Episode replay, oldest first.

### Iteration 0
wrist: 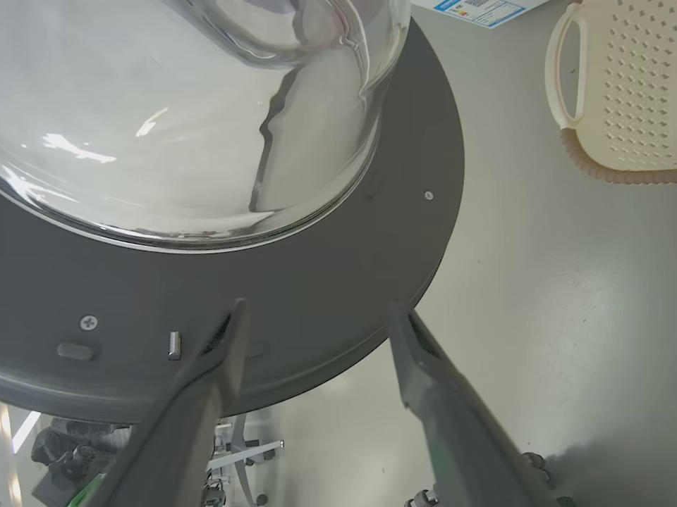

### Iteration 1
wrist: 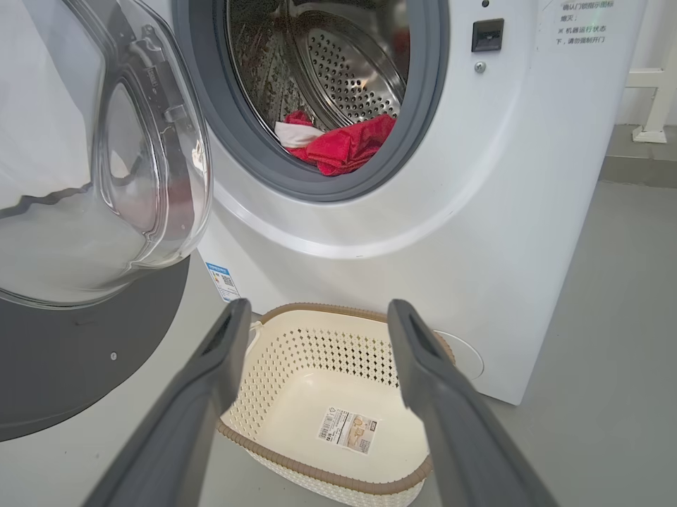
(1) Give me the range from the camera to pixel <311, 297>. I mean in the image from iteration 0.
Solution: 0.197 m

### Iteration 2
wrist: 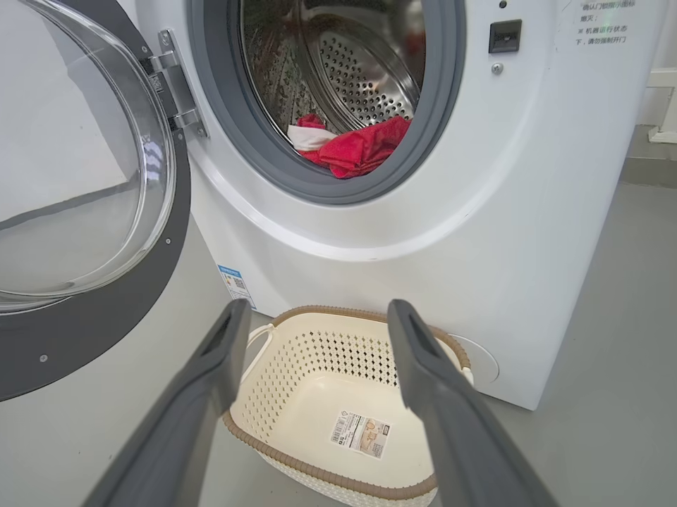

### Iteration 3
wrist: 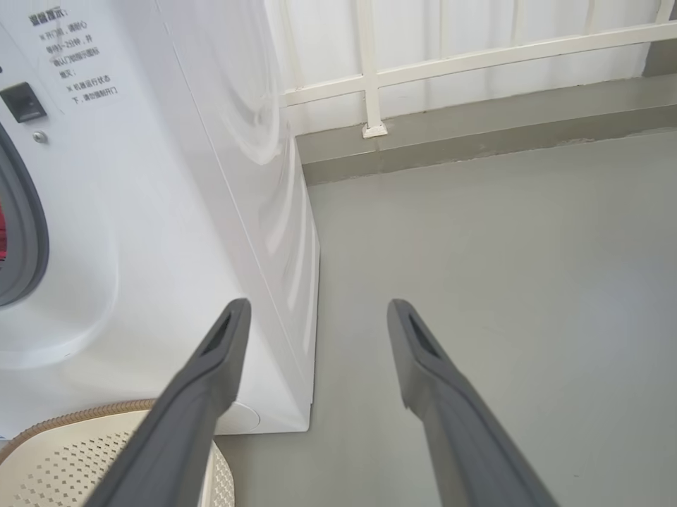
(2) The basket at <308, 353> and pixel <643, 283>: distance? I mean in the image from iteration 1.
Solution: 0.653 m
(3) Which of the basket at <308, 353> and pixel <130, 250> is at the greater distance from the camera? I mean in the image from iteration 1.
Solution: the basket at <308, 353>
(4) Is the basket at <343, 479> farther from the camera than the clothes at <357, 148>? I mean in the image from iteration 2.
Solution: no
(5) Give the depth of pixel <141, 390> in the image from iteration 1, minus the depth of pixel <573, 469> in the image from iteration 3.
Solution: 0.220 m
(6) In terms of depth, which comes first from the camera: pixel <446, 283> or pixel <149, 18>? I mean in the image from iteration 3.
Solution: pixel <149, 18>
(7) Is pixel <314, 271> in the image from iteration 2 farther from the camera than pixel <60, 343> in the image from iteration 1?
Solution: yes
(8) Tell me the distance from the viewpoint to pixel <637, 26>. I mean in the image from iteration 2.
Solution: 0.240 m
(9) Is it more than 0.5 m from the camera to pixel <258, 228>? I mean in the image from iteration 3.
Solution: no
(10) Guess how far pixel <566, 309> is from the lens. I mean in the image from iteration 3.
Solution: 0.600 m
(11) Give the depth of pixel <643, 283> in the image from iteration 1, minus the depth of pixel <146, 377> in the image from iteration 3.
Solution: 0.320 m
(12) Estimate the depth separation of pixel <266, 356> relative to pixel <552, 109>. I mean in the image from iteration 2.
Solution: 0.233 m
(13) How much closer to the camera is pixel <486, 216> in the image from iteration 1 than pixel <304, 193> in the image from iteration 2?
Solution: 0.138 m
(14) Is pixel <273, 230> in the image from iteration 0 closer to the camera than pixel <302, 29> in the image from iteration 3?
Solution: yes
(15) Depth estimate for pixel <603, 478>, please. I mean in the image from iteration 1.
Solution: 0.431 m
